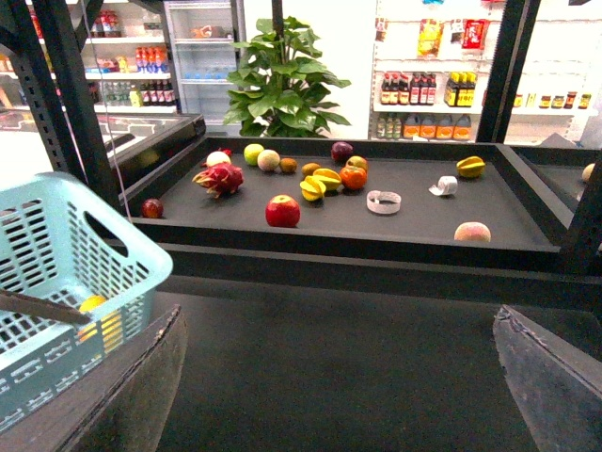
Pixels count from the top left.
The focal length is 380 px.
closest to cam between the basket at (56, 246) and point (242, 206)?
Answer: The basket at (56, 246).
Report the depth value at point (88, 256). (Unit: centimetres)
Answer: About 64.1 centimeters.
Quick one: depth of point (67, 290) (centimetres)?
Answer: About 71.9 centimeters.
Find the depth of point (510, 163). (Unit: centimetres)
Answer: About 128.5 centimeters.
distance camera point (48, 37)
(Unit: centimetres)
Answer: About 70.5 centimeters.
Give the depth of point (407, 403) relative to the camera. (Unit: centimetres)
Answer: About 57.7 centimeters.
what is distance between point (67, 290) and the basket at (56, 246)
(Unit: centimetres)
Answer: About 9.5 centimeters.
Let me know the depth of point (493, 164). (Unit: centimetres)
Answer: About 144.5 centimeters.
